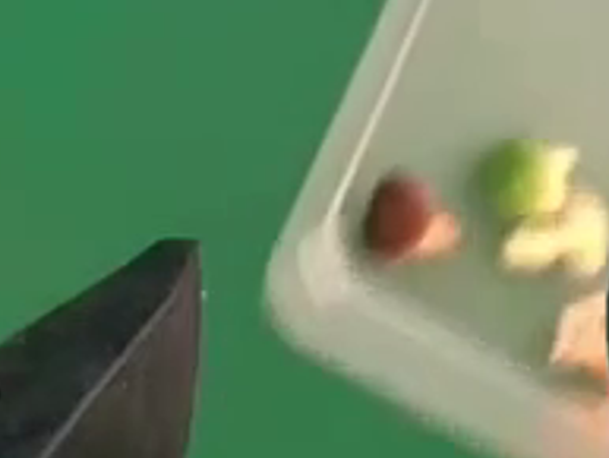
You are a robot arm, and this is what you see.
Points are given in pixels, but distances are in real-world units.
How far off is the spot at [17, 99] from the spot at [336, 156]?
9.6 cm
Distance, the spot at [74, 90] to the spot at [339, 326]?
10.3 cm
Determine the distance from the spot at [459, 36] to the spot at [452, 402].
13.0 cm
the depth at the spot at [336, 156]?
31.1 cm
